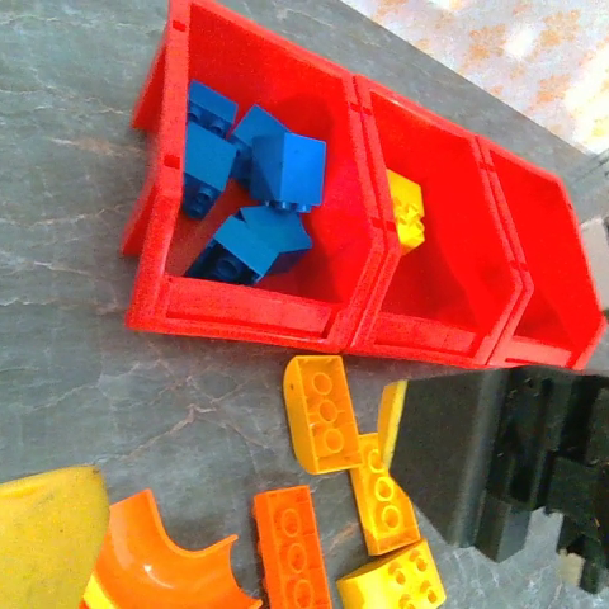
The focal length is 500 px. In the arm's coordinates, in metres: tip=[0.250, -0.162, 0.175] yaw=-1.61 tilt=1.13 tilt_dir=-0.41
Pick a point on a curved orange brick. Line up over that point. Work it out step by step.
Curved orange brick: pixel (156, 558)
Spot straight below the gripper: (129, 552)
Gap right in the image ~ 0.011 m
Gap up in the image ~ -0.002 m
Image right, in the arm's axes = (cos(yaw), sin(yaw)) = (cos(-1.61), sin(-1.61)) = (-0.039, -0.999)
Image up, in the arm's axes = (-sin(yaw), cos(yaw)) = (0.999, -0.039)
Move = gap right * image right + gap up * image up = 0.011 * (-0.039, -0.999) + (-0.002) * (0.999, -0.039) = (-0.002, -0.011) m
Target = tip + move = (0.250, -0.162) + (-0.002, -0.011) = (0.248, -0.173) m
Length of the move = sqrt((-0.002)**2 + (-0.011)**2) = 0.011 m
Lined up before the move (within 0.02 m)? 0.011 < 0.02, so yes
